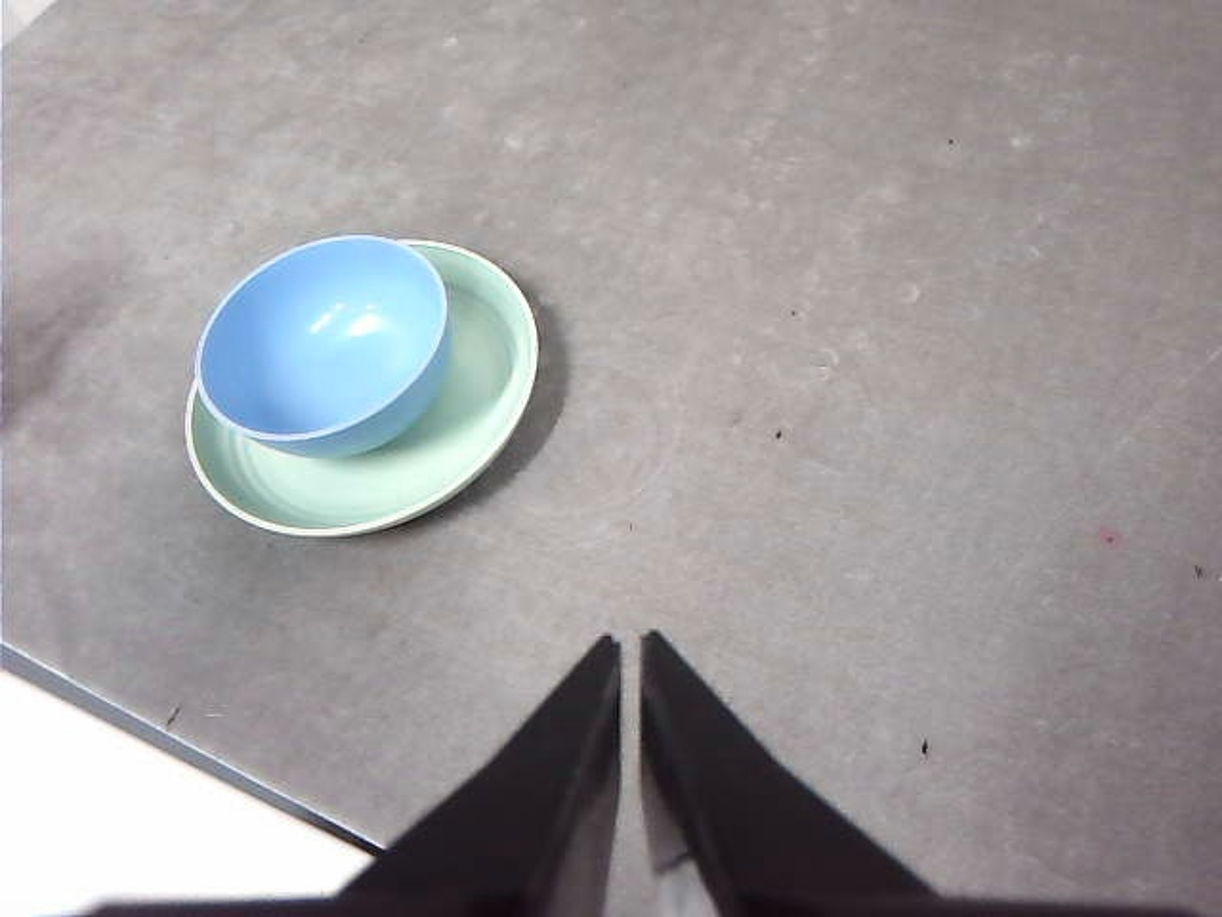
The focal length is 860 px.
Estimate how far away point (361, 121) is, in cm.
63.6
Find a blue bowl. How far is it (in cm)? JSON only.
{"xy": [325, 352], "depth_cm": 50.6}
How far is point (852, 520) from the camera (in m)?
0.421
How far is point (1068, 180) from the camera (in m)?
0.512
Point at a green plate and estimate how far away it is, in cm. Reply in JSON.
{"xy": [325, 497], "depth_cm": 47.0}
